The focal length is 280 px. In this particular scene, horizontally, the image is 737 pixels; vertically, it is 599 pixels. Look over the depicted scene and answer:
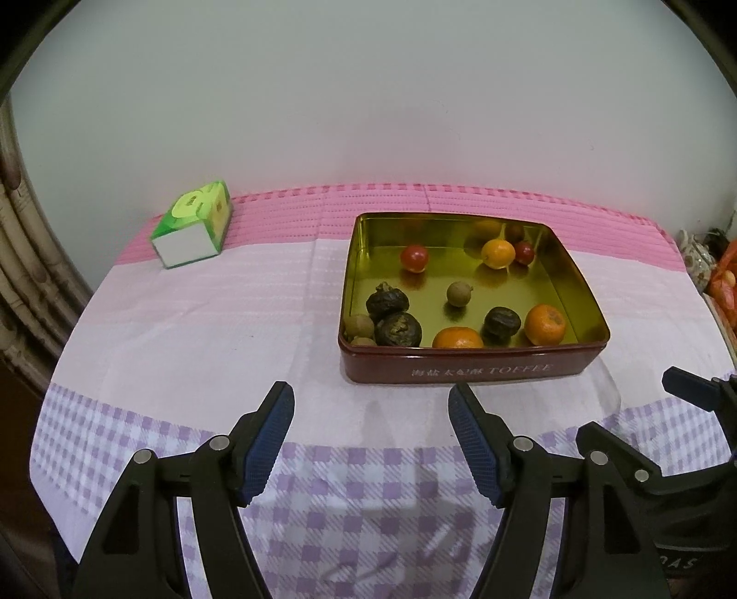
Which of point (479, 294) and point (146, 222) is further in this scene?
point (146, 222)

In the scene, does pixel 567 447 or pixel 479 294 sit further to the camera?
pixel 479 294

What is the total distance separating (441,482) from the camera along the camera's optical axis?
0.559 ft

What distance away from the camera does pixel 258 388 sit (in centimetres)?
22.3

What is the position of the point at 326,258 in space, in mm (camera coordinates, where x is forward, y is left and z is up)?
(327, 52, 63)

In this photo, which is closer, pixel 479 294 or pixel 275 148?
pixel 479 294

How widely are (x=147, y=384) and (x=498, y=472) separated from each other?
1.025ft

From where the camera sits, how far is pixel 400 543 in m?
0.143

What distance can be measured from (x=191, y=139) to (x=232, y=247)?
25.4cm

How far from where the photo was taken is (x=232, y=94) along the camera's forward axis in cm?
31.6

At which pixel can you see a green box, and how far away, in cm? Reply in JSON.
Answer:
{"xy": [194, 231], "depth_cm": 31.0}

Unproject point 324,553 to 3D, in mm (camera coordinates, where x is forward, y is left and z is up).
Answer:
(138, 32, -164)

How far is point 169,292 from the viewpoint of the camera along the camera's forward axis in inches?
12.01

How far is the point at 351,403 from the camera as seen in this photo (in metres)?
0.214

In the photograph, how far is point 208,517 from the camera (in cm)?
4.4

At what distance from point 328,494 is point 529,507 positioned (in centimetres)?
16.2

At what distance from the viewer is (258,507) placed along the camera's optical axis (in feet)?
0.519

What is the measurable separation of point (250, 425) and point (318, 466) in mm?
125
